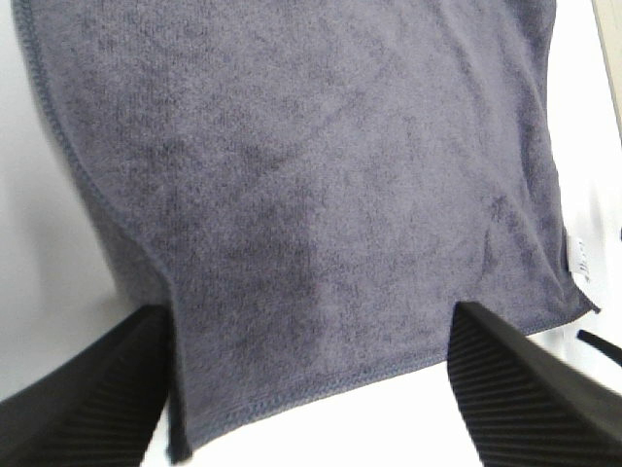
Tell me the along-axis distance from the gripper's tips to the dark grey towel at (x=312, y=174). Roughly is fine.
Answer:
roughly 4in
